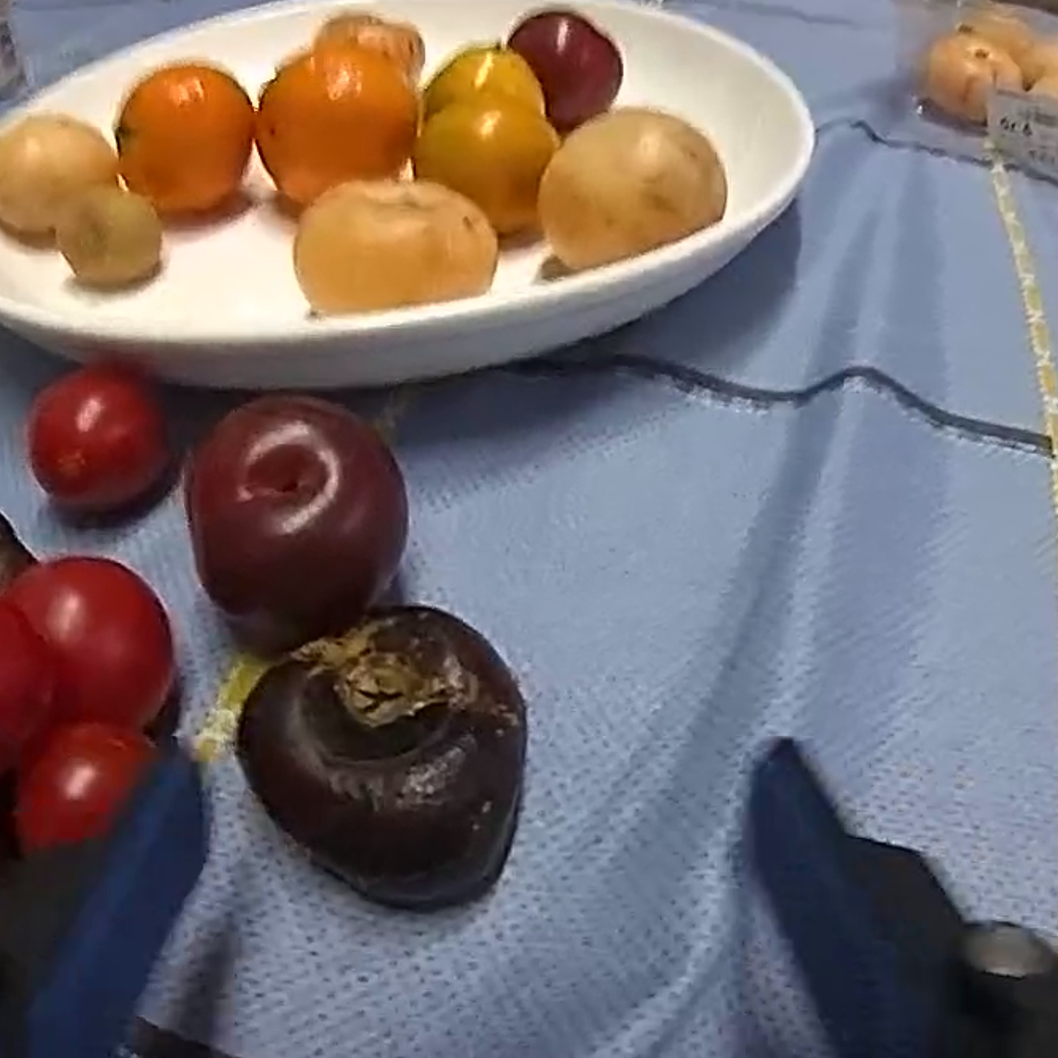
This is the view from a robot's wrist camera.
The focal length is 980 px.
Trimming the picture strip by strip from its bottom, does the dark plum survive longer than the dried calyx?
1: yes
2: no
1

Sweeping your gaze from the left side of the picture, which of the small red tomato at pixel (78, 785) or the dried calyx would you notice later?
1: the dried calyx
2: the small red tomato
1

Someone named the side of the small red tomato at pixel (78, 785) that the dried calyx is on and got it right. Which side did they name, left or right?
1: right
2: left
1

Suppose the planner flips the frame vertically. Which side, left or right, holds the dark plum?
1: left
2: right
1

